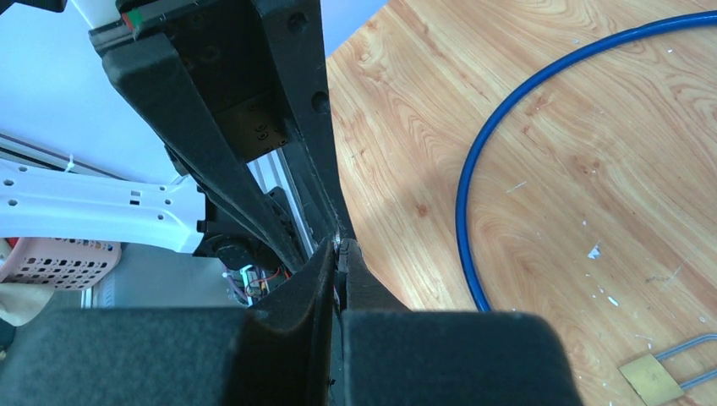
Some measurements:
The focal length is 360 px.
the depth at the spot at pixel (x=206, y=138) (millimeters)? Number only.
Answer: 133
From where this photo was taken, how far away is the spot at pixel (x=706, y=193) (millimeters)? Number only.
Answer: 292
Where along the depth axis is the spot at pixel (x=665, y=50), counting from the camera (millimeters)? Number only.
Answer: 343
Verify: the spot at pixel (x=537, y=232) has smaller depth from the camera than the spot at pixel (x=202, y=261). True or false?
Answer: true
depth of the spot at pixel (x=605, y=104)
Measure in millimeters. Number only.
Answer: 355
Judging from the image, how far is the spot at pixel (x=537, y=232) from the spot at pixel (x=665, y=50) (millimeters)? Number only.
Answer: 211
